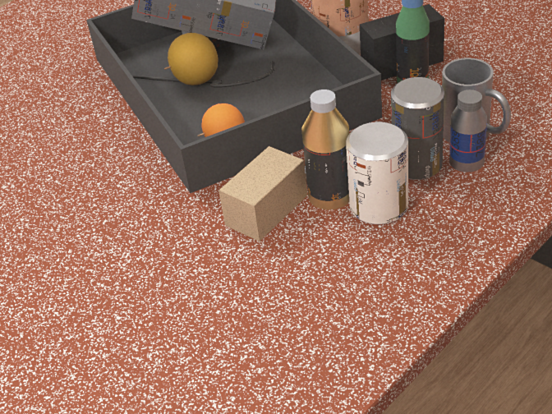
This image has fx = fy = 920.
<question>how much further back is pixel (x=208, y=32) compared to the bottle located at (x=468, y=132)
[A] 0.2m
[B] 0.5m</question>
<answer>A</answer>
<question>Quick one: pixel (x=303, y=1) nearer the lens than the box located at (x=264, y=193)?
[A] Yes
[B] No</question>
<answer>B</answer>
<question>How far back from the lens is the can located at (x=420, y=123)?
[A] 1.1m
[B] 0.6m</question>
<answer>A</answer>
